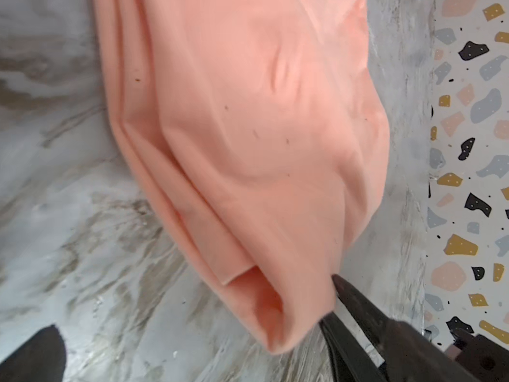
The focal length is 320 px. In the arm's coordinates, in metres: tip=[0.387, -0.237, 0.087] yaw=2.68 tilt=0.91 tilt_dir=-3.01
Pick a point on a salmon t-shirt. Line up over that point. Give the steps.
Salmon t-shirt: pixel (249, 122)
Going straight down, the gripper lands at: (101, 283)
Error right in the picture ≈ 0.060 m
Error up in the picture ≈ 0.068 m
Picture right, in the arm's axes = (cos(yaw), sin(yaw)) = (cos(2.68), sin(2.68)) = (-0.895, 0.445)
Picture up, in the arm's axes = (-sin(yaw), cos(yaw)) = (-0.445, -0.895)
Move = error right × picture right + error up × picture up = 0.060 × (-0.895, 0.445) + 0.068 × (-0.445, -0.895) = (-0.084, -0.034) m
Target = tip + move = (0.387, -0.237) + (-0.084, -0.034) = (0.303, -0.271) m
Distance to move = √((-0.084)² + (-0.034)²) = 0.091 m
Lined up to begin with (within 0.02 m)? 0.091 ≥ 0.02, so no
